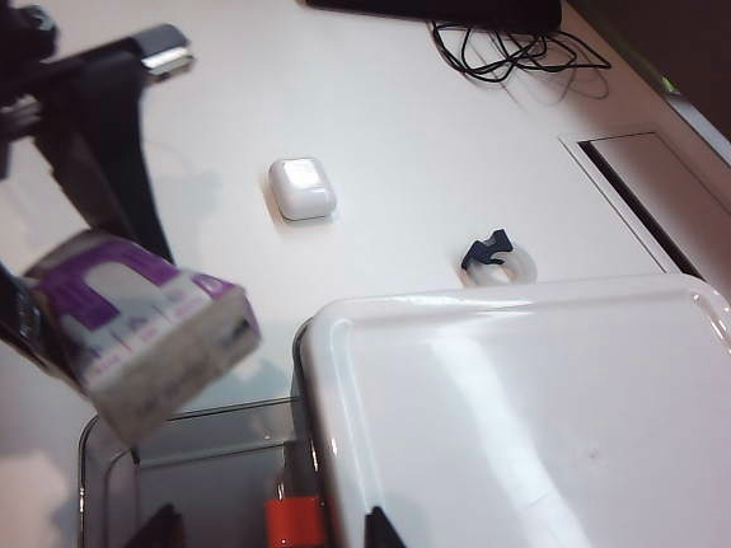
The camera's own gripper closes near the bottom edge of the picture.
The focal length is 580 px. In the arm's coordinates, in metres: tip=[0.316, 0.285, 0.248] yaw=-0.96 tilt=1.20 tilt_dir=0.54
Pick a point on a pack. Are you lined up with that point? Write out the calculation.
Pack: at (140, 331)
Spot straight below the gripper: below the image
Offset right in the image: about -0.038 m
Offset up in the image: about 0.059 m
Image right, in the arm's axes = (cos(yaw), sin(yaw)) = (cos(-0.96), sin(-0.96)) = (0.574, -0.819)
Image up, in the arm's axes = (-sin(yaw), cos(yaw)) = (0.819, 0.574)
Move = offset right * image right + offset up * image up = -0.038 * (0.574, -0.819) + 0.059 * (0.819, 0.574) = (0.027, 0.065) m
New position = tip + move = (0.316, 0.285) + (0.027, 0.065) = (0.343, 0.350) m
Length of the move = sqrt(0.027^2 + 0.065^2) = 0.070 m
Lined up (within 0.02 m)? 0.070 >= 0.02, so no
